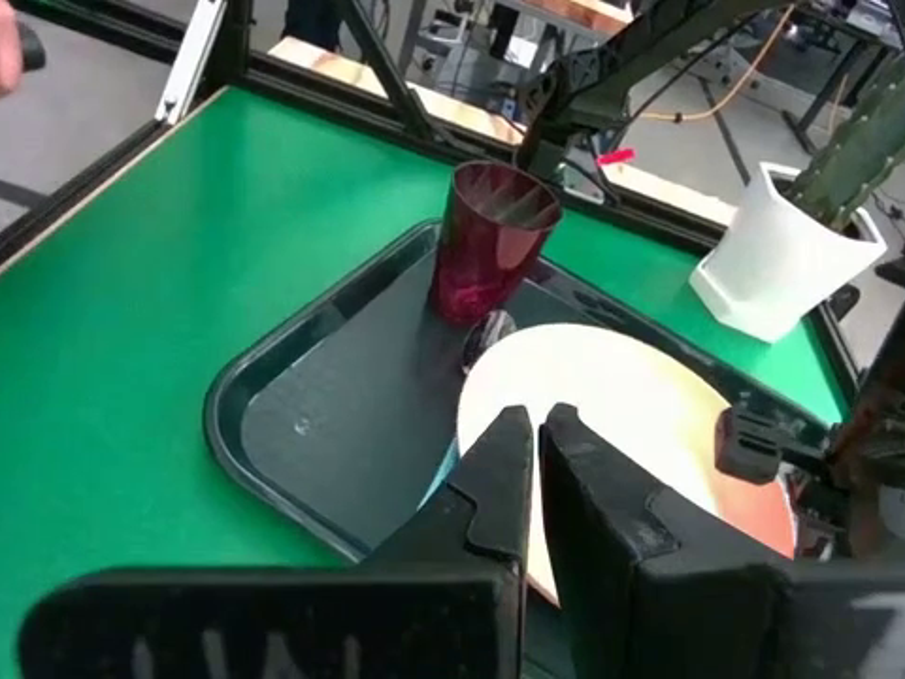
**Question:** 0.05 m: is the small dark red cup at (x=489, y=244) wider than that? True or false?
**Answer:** true

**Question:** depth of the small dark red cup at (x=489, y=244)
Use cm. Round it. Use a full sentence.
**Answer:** The camera is separated from the small dark red cup at (x=489, y=244) by 44 cm.

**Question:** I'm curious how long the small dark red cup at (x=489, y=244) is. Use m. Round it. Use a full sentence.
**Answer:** From one end to the other, the small dark red cup at (x=489, y=244) is roughly 0.12 m.

